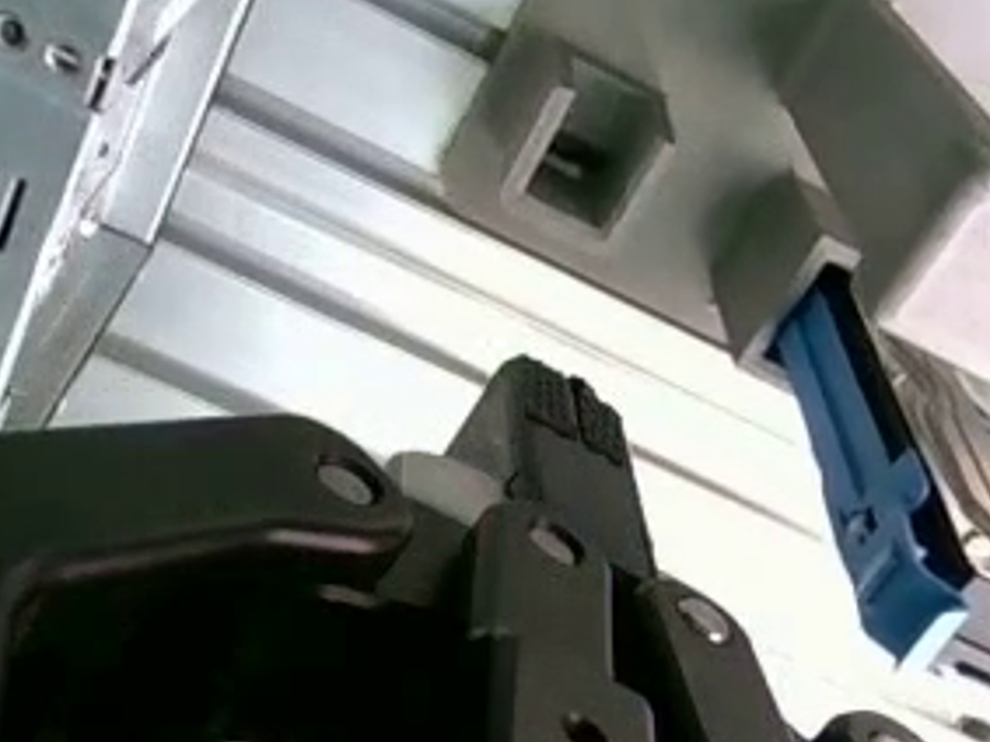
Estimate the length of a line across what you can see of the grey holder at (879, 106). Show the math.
Real size ≈ 2.9 cm
Opposite edges: (851, 244), (985, 115)
Size in the image = sqrt((985 - 851)^2 + (244 - 115)^2) = 186 px
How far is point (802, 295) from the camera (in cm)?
32.5
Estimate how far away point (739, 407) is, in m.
0.386
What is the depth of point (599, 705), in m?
0.099
